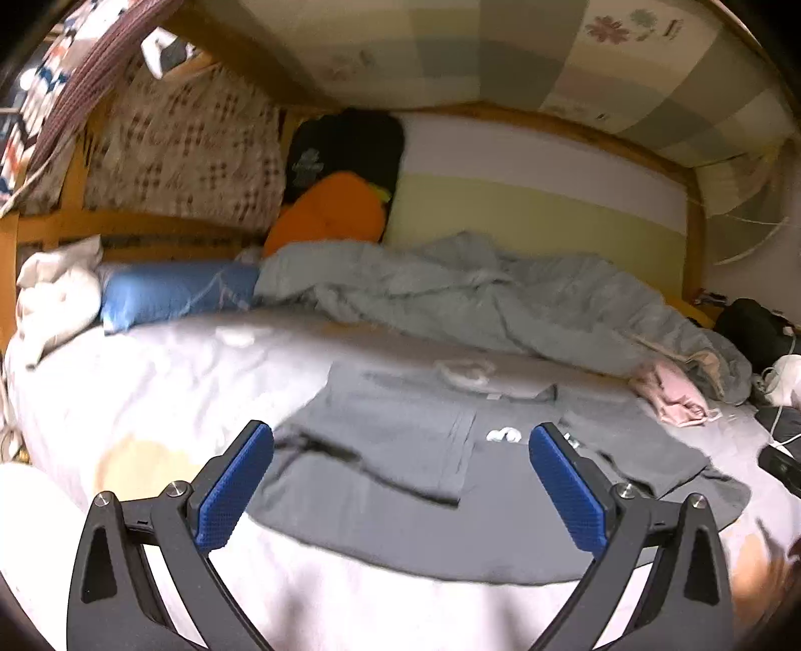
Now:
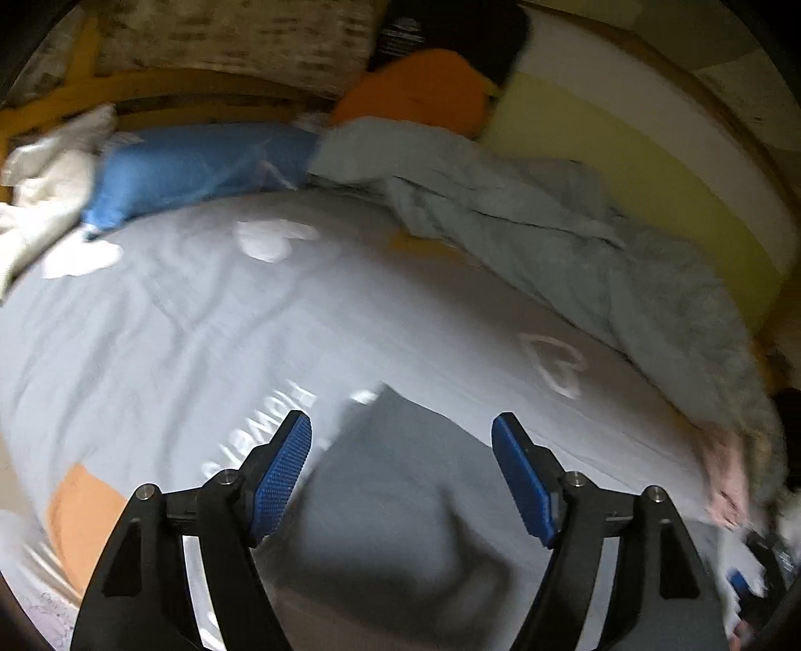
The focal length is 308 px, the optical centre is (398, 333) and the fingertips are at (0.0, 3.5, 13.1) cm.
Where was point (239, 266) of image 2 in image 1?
[224, 348]
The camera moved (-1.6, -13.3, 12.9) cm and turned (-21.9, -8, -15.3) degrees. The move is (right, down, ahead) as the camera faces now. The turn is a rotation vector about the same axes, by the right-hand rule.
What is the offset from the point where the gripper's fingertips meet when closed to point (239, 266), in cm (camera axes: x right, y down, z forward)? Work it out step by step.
In image 1: (224, 348)
Lens distortion: large, but it mostly cancels out here
Without the rotation = (224, 348) rotated by (21.9, 8, 15.3) degrees = (283, 188)
Shift in y = 188 - 266 = -78 px
Pixels from centre = 188 - 333 = -145 px
Depth = (focal length × move down - pixels from centre × move ahead) / shift = (308 × (-13.3) - (-145) × 12.9) / (-78) = (-4096.4 - (-1870.5)) / (-78) = -2225.9 / (-78) = 28.5 cm
Right of the camera ≈ -16.6 cm
Down from the camera ≈ -7.0 cm
Offset = (right, down, depth) - fingertips = (-16.6, -7.0, 28.5) - (0.0, 3.5, 13.1) = (-16.6, -10.5, 15.4) cm
Would closing now pinch that exact spot? no
